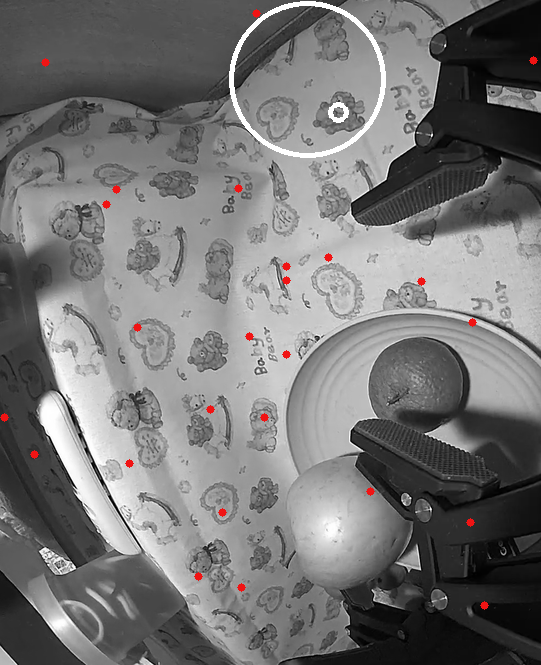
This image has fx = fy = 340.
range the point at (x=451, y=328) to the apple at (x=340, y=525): 11.7cm
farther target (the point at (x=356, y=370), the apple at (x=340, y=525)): the point at (x=356, y=370)
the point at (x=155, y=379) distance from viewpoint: 22.1cm
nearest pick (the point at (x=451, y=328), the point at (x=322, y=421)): the point at (x=451, y=328)
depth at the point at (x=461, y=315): 13.1cm
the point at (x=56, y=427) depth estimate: 17.4cm
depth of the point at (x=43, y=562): 18.6cm
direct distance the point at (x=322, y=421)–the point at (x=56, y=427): 17.8cm
